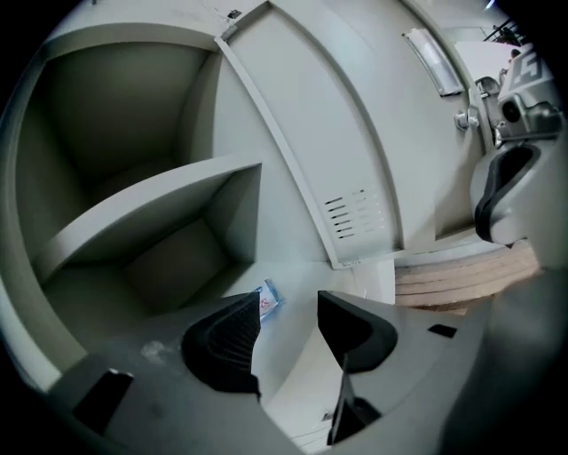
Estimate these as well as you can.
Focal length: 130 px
depth from camera for the point at (x=395, y=190)
12.0cm
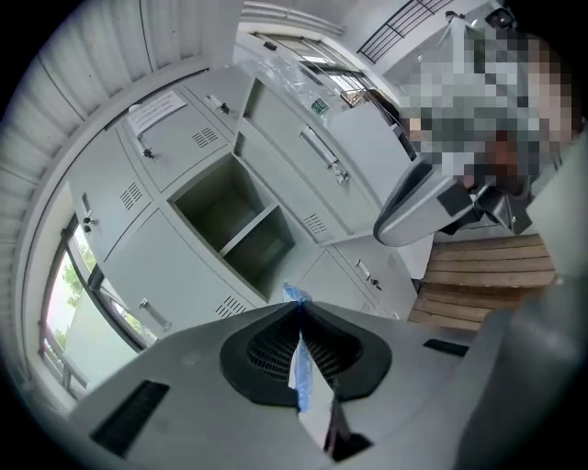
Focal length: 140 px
depth from camera for the point at (x=362, y=231)
31.0cm
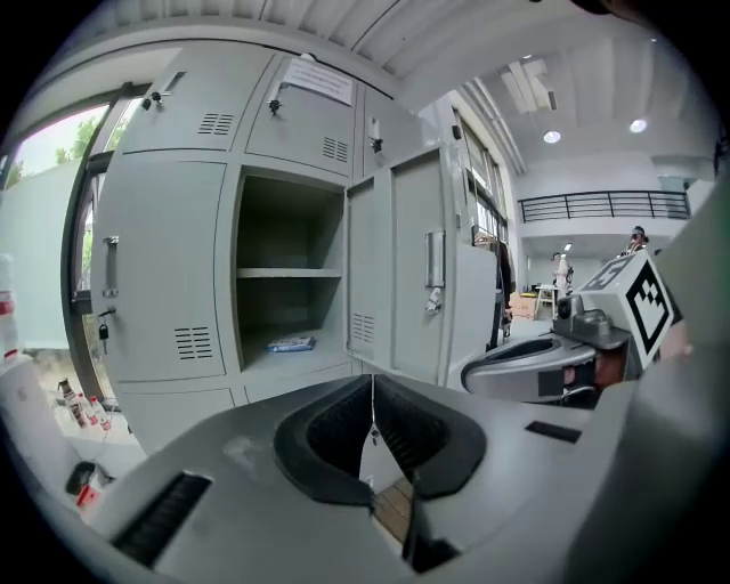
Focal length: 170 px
depth from camera for the point at (x=316, y=264)
62.8cm
